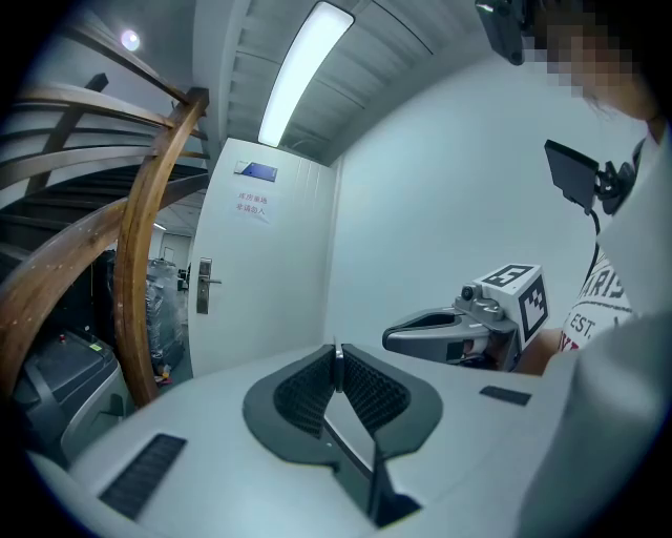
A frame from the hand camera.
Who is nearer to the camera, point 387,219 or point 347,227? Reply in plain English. The closer one is point 387,219.
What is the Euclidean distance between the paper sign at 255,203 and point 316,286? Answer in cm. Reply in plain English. 72.1cm
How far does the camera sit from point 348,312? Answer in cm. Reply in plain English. Somewhere near 93.8cm.
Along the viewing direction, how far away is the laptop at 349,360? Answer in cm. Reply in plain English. I can't see the laptop here.
